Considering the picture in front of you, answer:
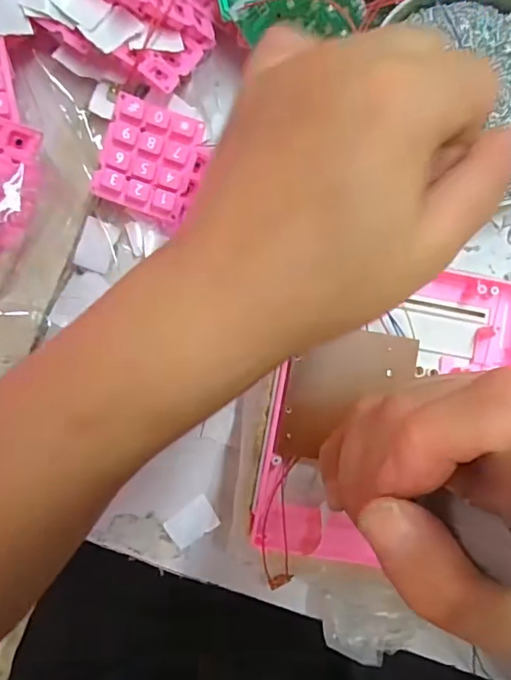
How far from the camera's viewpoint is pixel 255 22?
28.5 cm

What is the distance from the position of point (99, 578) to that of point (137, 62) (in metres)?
0.303

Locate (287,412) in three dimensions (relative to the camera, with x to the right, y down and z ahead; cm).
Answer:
(1.7, 3.8, 27.5)

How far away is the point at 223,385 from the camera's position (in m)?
0.156

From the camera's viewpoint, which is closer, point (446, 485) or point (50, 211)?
point (446, 485)

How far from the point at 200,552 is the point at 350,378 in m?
0.136

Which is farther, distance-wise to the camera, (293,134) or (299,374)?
(299,374)

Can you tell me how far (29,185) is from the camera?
0.877 feet

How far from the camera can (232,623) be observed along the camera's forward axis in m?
0.349

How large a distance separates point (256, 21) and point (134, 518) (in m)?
0.289

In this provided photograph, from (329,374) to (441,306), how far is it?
7.6cm

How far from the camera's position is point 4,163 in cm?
25.8

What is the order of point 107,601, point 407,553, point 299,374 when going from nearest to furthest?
point 407,553 < point 299,374 < point 107,601

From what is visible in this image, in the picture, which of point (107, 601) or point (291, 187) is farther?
point (107, 601)

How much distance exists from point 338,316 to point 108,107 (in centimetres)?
21.5

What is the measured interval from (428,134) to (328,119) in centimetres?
2.7

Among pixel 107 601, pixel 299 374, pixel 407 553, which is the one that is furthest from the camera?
pixel 107 601

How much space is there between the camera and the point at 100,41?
0.270 metres

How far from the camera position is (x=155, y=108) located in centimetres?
29.0

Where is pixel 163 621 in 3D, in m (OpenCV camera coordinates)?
(-0.060, 0.184, 0.340)

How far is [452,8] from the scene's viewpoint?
32.2 cm

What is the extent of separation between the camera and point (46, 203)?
29.4 cm

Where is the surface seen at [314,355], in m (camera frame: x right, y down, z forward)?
(0.032, 0.008, 0.278)
